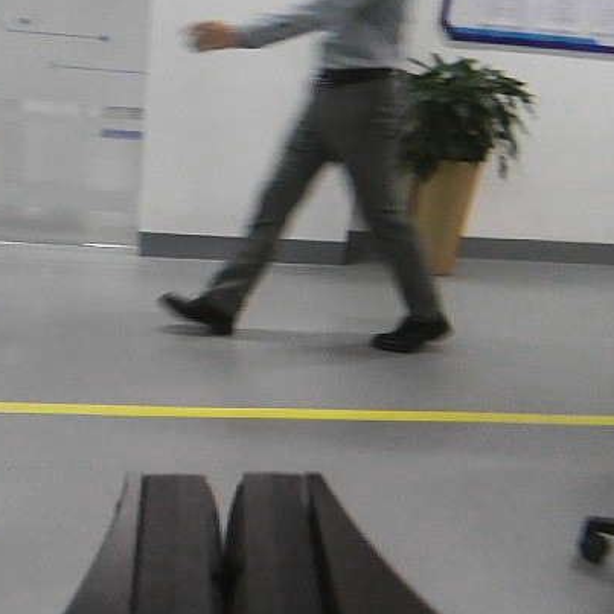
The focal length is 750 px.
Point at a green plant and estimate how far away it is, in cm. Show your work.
Pixel: (465, 104)
Opposite edges: (464, 160), (474, 59)
Apparent span = sqrt((474 - 464)**2 + (160 - 59)**2) = 101 px
Actual span ~ 44.8 cm
Depth = focal length * actual span / apparent span = 750 * 44.8 / 101 = 332.7 cm
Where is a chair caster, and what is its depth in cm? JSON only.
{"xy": [594, 546], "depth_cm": 152.9}
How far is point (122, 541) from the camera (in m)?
0.105
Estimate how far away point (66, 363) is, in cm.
226.1
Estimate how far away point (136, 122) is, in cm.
323.9
